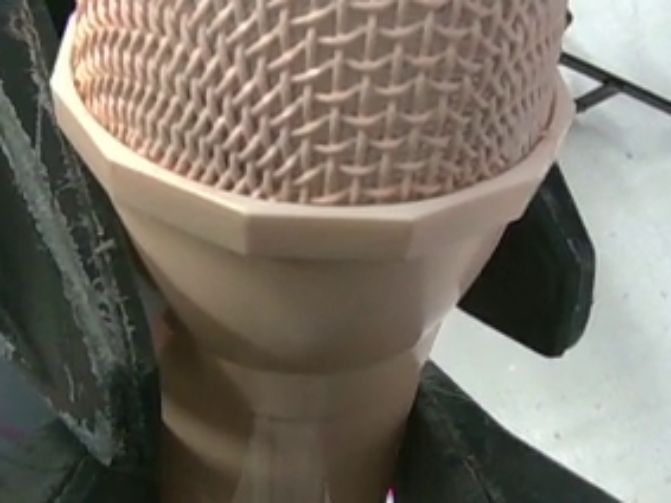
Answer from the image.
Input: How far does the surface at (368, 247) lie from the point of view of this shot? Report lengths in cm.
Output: about 7.8 centimetres
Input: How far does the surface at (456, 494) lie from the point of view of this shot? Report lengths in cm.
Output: about 9.0 centimetres
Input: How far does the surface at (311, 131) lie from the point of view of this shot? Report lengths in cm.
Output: about 7.3 centimetres
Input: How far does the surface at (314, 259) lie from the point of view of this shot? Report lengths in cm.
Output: about 7.9 centimetres
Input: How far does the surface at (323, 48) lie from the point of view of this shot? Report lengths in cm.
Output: about 7.1 centimetres
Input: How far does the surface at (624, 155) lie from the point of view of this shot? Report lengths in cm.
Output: about 53.9 centimetres
